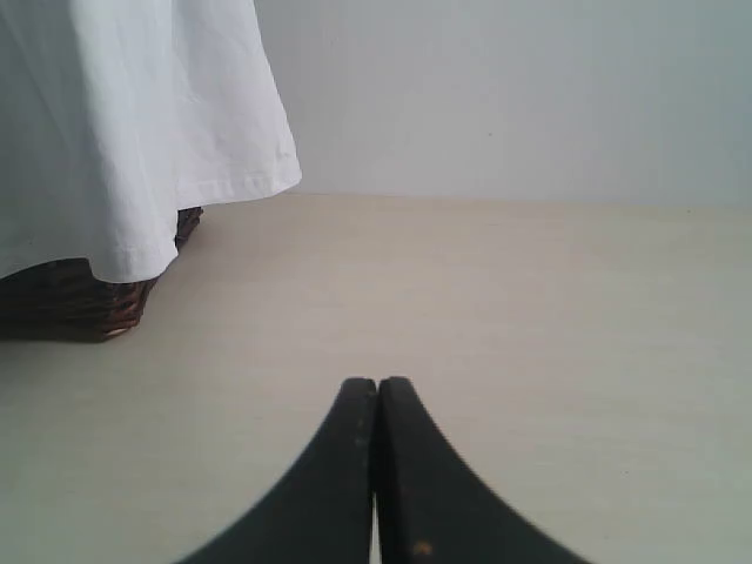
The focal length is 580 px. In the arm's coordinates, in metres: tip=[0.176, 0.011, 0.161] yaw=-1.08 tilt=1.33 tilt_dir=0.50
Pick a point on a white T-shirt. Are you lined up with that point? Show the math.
White T-shirt: pixel (131, 131)
Where the gripper would land if lowered straight down: below the image
Offset right in the image ≈ -0.136 m
Offset up in the image ≈ 0.233 m
Image right, in the arm's axes = (cos(yaw), sin(yaw)) = (cos(-1.08), sin(-1.08)) = (0.471, -0.882)
Image up, in the arm's axes = (-sin(yaw), cos(yaw)) = (0.882, 0.471)
Move = offset right × image right + offset up × image up = -0.136 × (0.471, -0.882) + 0.233 × (0.882, 0.471) = (0.141, 0.230) m
Target = tip + move = (0.176, 0.011) + (0.141, 0.230) = (0.317, 0.241) m
Distance to move = √(0.141² + 0.230²) = 0.270 m
Lined up (within 0.02 m)? 0.270 ≥ 0.02, so no
